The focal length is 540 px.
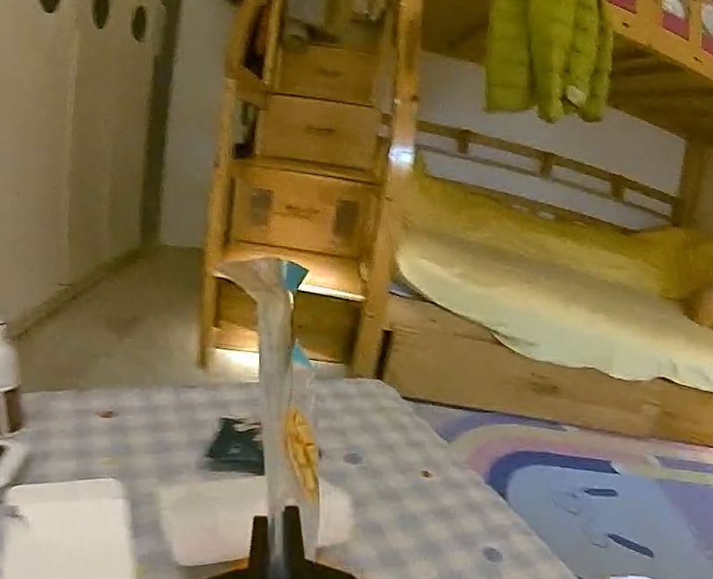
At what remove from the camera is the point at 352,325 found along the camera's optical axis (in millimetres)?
1567

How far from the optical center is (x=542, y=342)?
142.7cm

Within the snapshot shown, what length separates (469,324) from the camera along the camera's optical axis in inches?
56.08

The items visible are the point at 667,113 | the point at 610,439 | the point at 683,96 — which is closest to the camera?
the point at 610,439

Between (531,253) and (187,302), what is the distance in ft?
4.849

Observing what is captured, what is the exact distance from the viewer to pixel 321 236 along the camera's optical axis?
5.686 feet

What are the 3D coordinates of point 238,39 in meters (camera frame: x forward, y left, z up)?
(1.273, 0.272, 0.659)

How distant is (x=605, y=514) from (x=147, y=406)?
3.640 ft

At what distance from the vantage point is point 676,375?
4.843 ft

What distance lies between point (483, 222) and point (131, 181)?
1.562 meters

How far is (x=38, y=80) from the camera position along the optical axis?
1334 mm

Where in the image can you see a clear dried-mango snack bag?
(285, 391)

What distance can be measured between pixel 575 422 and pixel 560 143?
1.747 m

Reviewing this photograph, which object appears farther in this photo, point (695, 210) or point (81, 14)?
point (695, 210)

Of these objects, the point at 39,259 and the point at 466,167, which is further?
the point at 466,167

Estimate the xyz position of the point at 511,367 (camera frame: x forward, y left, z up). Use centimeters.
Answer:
(145.6, -43.6, -20.1)

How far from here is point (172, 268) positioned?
93.09 inches

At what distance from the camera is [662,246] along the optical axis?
2575mm

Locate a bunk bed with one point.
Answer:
(581,268)
